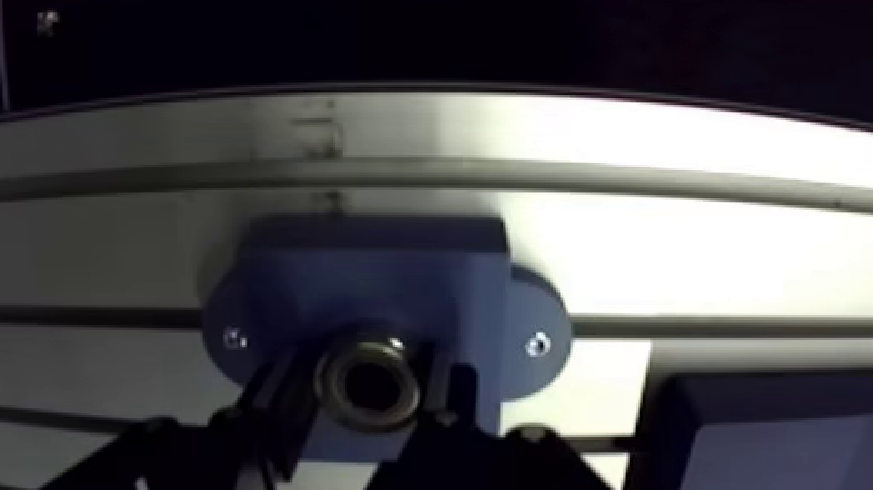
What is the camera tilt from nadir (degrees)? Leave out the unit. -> 18
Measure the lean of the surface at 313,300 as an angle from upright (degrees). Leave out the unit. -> 88
